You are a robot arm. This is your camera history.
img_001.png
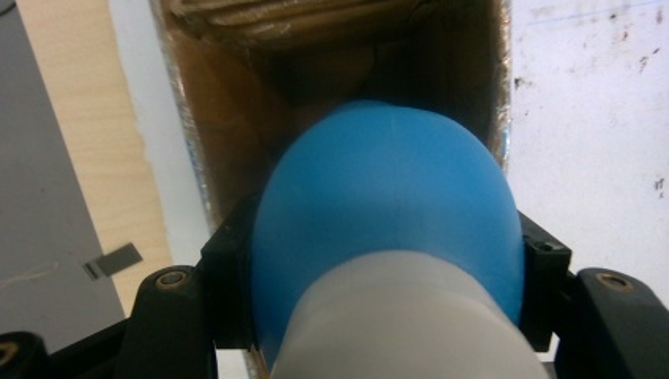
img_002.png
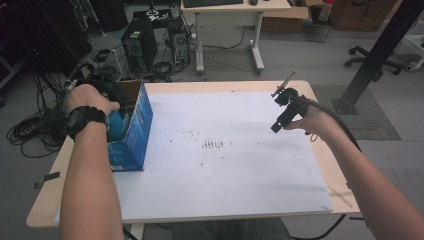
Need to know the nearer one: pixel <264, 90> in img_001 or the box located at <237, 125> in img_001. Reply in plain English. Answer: It looks like the box located at <237, 125> in img_001 is nearer.
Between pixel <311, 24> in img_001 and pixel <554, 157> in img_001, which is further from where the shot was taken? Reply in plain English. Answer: Pixel <554, 157> in img_001 is the farther one.
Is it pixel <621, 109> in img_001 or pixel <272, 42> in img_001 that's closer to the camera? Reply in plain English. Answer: Pixel <272, 42> in img_001, I think.
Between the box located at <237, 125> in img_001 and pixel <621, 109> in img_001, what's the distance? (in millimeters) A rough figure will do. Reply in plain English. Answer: That's roughly 286 millimeters.
